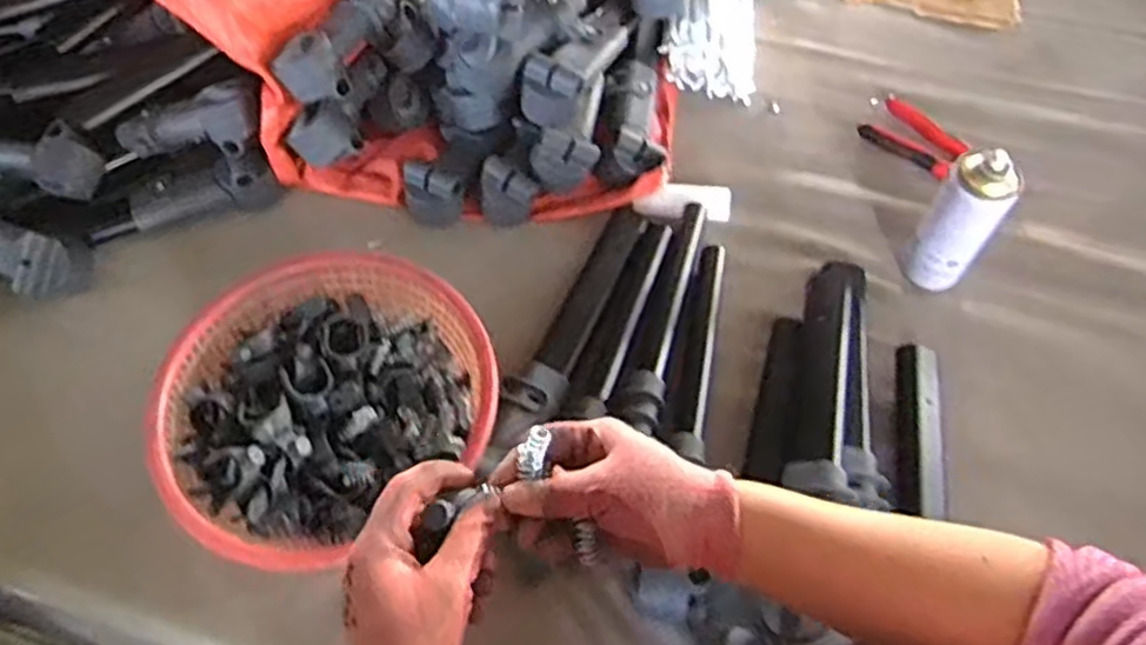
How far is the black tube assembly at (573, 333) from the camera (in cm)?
85.8
